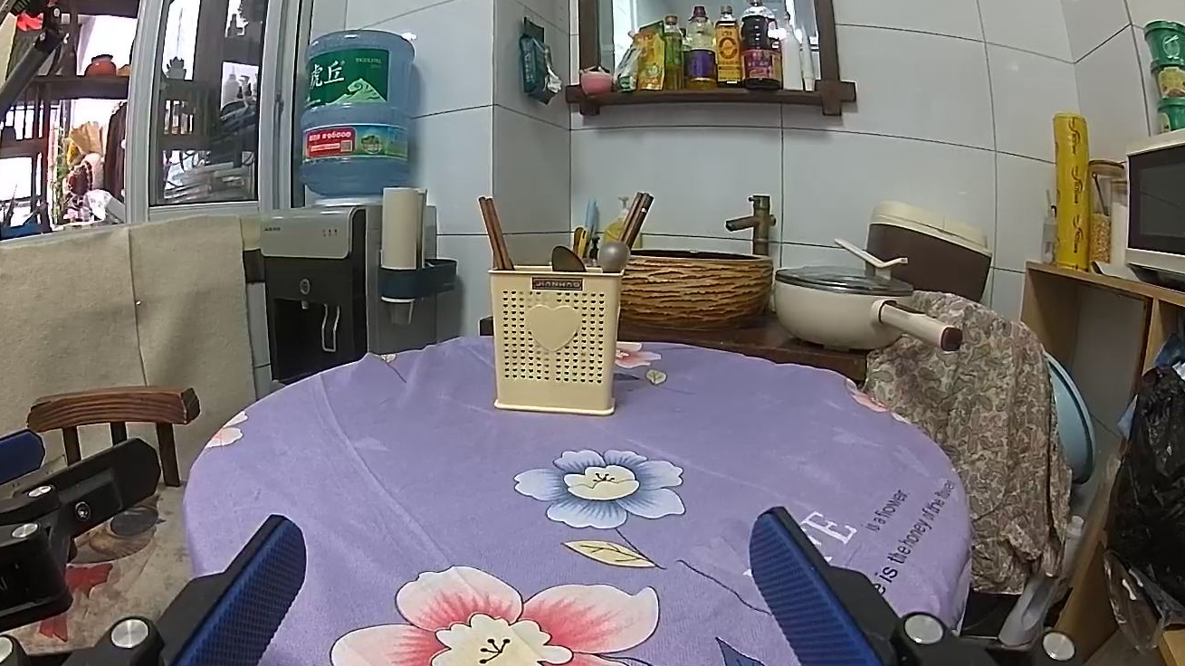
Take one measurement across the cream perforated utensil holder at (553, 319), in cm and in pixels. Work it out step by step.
Real span: about 12.9 cm
Opposite edges: (494, 336), (614, 343)
Span in the image = sqrt((614 - 494)^2 + (343 - 336)^2) = 120 px
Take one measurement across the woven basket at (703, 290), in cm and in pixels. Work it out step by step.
Real span: about 14.4 cm
Opposite edges: (695, 327), (698, 252)
Span in the image = sqrt((698 - 695)^2 + (327 - 252)^2) = 75 px
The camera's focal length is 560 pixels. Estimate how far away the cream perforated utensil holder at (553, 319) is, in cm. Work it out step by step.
Depth = focal length * real span / span in the image = 560 * 12.9 / 120 = 60.2 cm
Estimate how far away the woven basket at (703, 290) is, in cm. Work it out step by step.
Depth = focal length * real span / span in the image = 560 * 14.4 / 75 = 107.5 cm
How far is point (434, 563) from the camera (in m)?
0.33
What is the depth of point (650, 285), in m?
1.04
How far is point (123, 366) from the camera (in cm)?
92.3
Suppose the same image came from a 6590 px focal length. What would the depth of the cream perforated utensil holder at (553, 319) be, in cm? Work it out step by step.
Depth = focal length * real span / span in the image = 6590 * 12.9 / 120 = 708.4 cm
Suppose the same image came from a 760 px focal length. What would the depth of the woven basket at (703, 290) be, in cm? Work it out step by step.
Depth = focal length * real span / span in the image = 760 * 14.4 / 75 = 145.9 cm
